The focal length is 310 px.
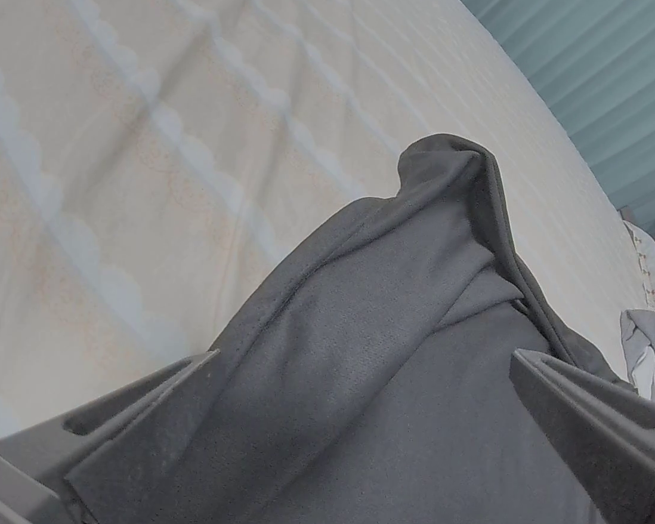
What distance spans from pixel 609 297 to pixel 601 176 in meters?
1.18

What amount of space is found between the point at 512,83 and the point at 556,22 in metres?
0.75

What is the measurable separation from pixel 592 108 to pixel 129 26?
170.1 centimetres

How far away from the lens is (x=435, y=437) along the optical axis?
175 millimetres

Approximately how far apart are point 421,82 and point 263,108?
0.24m

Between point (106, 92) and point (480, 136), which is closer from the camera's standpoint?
point (106, 92)

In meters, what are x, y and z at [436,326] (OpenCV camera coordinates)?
(0.072, 0.045, 0.201)

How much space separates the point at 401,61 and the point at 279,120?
233mm

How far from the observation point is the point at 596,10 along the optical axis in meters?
0.72

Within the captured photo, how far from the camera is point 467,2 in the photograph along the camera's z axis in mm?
1015

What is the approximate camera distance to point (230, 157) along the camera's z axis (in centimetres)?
17.0

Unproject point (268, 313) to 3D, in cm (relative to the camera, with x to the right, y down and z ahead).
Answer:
(-2.8, 2.5, 15.0)

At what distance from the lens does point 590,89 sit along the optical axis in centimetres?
95.8

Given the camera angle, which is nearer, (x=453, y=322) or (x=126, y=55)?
(x=126, y=55)

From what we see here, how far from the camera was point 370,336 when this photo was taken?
17.7cm

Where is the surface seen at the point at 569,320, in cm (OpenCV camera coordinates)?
(30.9, 8.9, 33.3)

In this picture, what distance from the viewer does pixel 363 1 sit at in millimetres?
342

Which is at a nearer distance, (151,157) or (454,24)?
(151,157)

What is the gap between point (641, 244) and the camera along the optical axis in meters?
0.92

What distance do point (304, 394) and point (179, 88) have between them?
185mm

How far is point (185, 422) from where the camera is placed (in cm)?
8.2

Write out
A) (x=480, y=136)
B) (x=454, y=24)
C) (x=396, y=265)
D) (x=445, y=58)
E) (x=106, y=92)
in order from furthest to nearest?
(x=454, y=24), (x=445, y=58), (x=480, y=136), (x=396, y=265), (x=106, y=92)

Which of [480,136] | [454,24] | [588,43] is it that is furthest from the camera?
[588,43]
